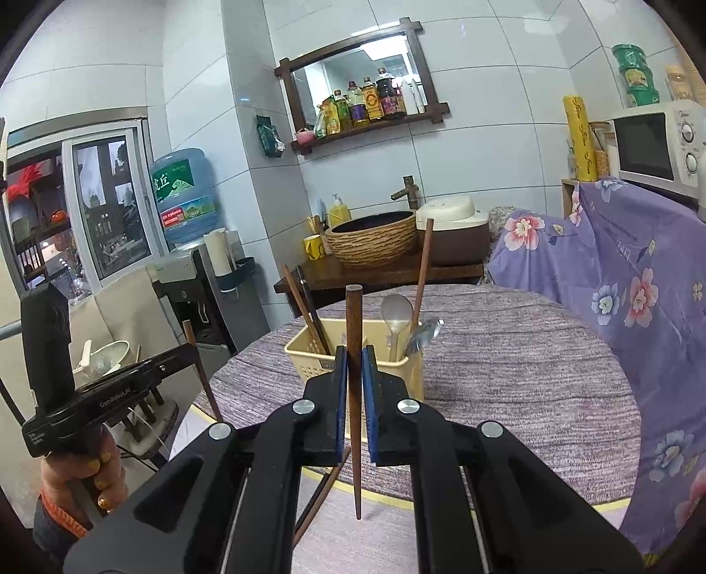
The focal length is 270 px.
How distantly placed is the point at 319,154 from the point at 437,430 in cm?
140.2

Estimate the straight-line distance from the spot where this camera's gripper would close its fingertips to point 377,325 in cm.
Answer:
18.0

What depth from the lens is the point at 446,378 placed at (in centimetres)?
38.9

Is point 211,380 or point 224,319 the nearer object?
point 211,380

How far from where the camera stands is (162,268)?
0.95 m

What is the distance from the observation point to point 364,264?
0.97 meters

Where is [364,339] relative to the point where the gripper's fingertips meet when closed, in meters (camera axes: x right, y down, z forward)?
(0.011, 0.028, 0.187)

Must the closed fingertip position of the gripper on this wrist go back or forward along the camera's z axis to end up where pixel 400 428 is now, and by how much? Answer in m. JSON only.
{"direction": "back", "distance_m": 0.062}

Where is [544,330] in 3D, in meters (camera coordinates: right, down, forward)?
(0.346, 0.083, 0.402)

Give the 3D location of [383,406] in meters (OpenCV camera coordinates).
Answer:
(0.009, 0.036, 0.075)

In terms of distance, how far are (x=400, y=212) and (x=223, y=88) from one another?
0.98m

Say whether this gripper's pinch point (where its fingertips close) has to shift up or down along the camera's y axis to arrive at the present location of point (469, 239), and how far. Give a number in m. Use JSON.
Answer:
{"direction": "up", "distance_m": 0.170}

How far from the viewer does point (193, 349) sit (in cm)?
20.0

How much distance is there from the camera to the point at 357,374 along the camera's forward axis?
11.4 cm

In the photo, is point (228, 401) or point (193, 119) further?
point (193, 119)

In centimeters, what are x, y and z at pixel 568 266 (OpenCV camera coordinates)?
(64.7, -5.6, 63.3)

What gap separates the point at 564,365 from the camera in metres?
0.32

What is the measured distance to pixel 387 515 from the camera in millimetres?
211

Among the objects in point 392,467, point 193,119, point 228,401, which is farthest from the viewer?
point 193,119

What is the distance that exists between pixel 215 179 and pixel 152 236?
16.30 inches

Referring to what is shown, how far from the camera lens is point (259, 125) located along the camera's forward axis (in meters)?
0.99

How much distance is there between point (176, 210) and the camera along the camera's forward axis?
0.88 meters

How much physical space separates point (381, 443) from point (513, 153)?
1.31 metres

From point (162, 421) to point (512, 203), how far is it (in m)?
1.56

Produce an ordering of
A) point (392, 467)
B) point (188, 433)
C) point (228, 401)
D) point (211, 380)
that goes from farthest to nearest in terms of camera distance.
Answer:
point (211, 380)
point (228, 401)
point (188, 433)
point (392, 467)

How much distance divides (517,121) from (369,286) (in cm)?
100.1

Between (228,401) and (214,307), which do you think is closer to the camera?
(228,401)
